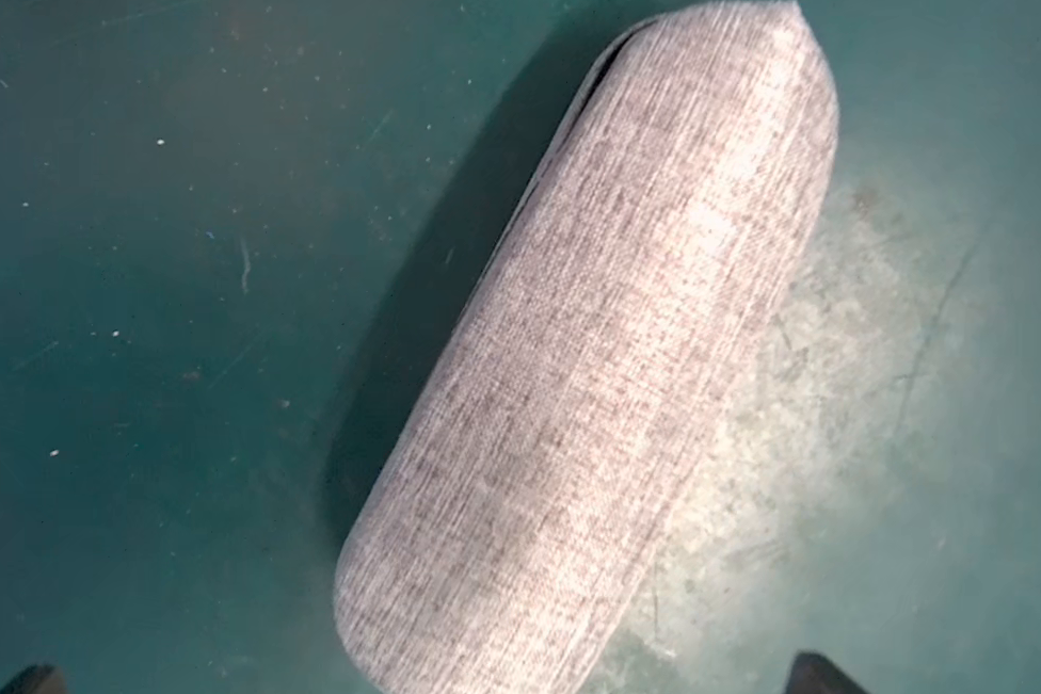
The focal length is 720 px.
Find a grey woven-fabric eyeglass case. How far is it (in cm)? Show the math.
Location: (595, 370)
Opposite edges: (474, 293), (721, 420)
Span in the image = sqrt((721 - 474)^2 + (420 - 293)^2) = 278 px
Real span ≈ 5.9 cm
Depth = focal length * real span / span in the image = 720 * 5.9 / 278 = 15.3 cm
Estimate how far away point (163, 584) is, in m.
0.185
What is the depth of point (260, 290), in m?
0.183
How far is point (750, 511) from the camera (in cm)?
18.3
